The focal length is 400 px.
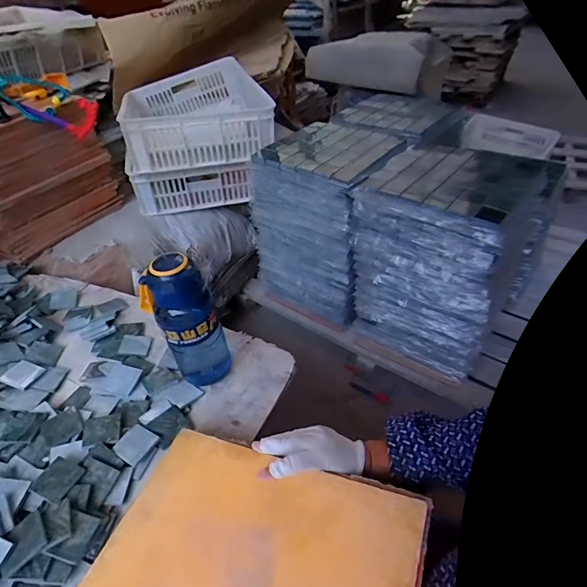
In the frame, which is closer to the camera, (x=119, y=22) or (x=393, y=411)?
(x=393, y=411)

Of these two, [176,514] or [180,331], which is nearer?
[176,514]

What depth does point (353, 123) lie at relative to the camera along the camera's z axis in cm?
136.3

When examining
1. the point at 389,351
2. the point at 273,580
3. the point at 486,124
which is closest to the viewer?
the point at 273,580

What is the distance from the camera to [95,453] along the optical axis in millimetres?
549

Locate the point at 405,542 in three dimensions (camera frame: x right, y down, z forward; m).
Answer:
(0.110, 0.245, 0.389)

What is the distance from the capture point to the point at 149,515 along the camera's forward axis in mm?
453

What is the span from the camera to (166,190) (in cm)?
122.8

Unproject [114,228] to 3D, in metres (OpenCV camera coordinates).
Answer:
(-0.533, -0.192, 1.177)

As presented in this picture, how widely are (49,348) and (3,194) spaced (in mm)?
503

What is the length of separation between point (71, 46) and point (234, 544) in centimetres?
188.4

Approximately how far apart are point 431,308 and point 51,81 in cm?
117.8

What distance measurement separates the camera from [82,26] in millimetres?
1512

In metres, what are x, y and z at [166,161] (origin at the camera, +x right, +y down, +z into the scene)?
(-0.370, -0.385, 1.152)

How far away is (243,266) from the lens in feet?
4.75

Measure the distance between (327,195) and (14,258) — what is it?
0.85 metres

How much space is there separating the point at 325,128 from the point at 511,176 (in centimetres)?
66.2

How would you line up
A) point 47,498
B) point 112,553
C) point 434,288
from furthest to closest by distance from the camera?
point 434,288 > point 47,498 > point 112,553

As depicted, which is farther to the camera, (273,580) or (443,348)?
(443,348)

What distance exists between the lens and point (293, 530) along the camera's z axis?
419 millimetres

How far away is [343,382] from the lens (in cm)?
126.5

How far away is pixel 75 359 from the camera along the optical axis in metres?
0.73

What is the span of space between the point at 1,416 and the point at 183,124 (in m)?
0.85
